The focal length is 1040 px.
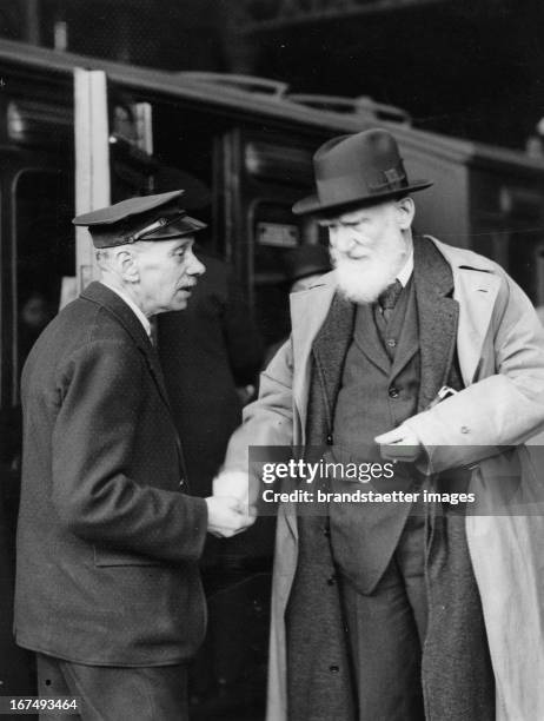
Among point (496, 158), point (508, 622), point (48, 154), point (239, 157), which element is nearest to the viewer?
point (508, 622)

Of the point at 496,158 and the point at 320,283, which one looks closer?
the point at 320,283

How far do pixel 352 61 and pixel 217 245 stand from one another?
4.57ft

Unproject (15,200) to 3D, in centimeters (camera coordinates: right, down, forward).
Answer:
(-83, -52, 336)

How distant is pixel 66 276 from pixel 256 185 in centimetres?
107

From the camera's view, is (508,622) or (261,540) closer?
(508,622)

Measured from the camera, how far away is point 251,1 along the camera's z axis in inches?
234

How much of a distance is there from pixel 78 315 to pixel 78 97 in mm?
979

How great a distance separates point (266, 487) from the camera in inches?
116

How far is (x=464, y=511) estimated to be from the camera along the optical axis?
2.70 metres

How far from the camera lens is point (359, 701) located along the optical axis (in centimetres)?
281

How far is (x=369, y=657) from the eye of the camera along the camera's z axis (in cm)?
275

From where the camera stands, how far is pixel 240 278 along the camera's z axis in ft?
13.5

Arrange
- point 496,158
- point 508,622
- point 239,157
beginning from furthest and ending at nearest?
point 496,158 → point 239,157 → point 508,622

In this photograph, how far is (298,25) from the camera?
5.66 meters

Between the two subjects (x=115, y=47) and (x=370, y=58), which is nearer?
(x=115, y=47)

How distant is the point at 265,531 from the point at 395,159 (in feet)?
4.43

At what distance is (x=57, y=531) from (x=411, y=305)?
1093 millimetres

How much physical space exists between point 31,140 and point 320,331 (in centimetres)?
123

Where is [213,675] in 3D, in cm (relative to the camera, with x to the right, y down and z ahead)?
(-22, 119, 391)

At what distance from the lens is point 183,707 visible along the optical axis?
2596mm

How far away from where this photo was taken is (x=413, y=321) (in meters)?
2.77

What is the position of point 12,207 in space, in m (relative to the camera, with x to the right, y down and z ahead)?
(-0.84, -0.49, 3.35)
